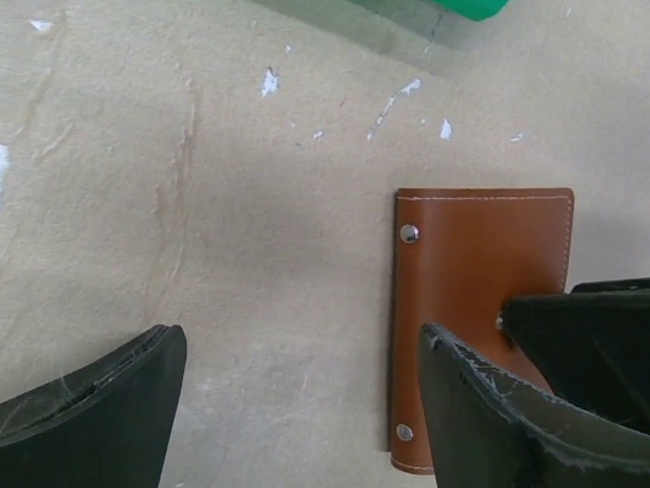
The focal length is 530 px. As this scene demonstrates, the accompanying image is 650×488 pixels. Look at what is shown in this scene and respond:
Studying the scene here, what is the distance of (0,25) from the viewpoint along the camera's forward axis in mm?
133

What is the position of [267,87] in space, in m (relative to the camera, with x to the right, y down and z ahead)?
(-0.018, -0.049, 0.166)

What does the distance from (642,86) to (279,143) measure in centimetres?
18.6

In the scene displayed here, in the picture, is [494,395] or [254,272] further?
[254,272]

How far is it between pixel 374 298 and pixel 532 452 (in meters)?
0.125

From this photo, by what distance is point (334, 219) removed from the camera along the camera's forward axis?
0.182m

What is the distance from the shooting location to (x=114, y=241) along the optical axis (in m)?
0.151

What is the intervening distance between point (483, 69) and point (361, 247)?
85mm

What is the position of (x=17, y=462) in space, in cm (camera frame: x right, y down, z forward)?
(-3.9, 2.8, 6.7)

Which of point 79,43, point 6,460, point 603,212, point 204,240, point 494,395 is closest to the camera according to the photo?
point 6,460

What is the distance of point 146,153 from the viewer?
0.152 metres

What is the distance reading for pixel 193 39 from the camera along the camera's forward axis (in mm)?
154

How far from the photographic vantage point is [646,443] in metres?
0.069

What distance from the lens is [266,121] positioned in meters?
0.167

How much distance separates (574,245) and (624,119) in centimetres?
6.4

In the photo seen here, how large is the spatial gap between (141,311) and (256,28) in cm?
9.3

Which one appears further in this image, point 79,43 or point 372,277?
point 372,277

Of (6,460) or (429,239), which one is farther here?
(429,239)

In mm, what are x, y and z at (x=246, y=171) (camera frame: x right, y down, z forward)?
(-25, -23, 166)

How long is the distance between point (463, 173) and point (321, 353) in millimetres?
88

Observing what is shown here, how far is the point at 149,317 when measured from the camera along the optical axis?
0.519ft

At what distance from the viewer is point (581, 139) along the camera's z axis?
0.233 m

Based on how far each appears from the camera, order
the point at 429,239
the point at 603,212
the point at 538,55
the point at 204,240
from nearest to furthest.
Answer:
1. the point at 204,240
2. the point at 429,239
3. the point at 538,55
4. the point at 603,212
